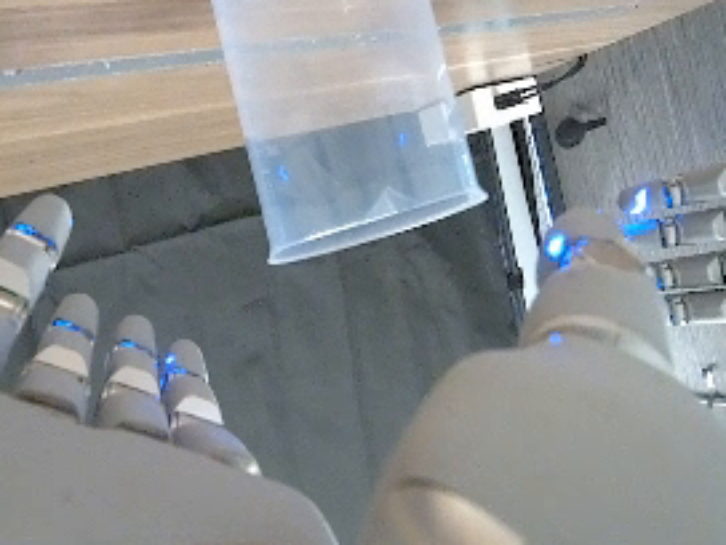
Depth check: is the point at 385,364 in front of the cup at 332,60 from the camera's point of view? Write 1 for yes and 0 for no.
0

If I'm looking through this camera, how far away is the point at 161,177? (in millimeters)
The camera is 609 millimeters from the point at 161,177.

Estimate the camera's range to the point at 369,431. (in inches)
I'd estimate 32.1 inches.

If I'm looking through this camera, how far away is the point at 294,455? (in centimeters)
Close to 74.6 centimeters.

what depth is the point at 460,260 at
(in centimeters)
90.6 centimeters or so.

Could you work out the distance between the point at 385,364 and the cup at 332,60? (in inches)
My estimate is 26.4 inches.

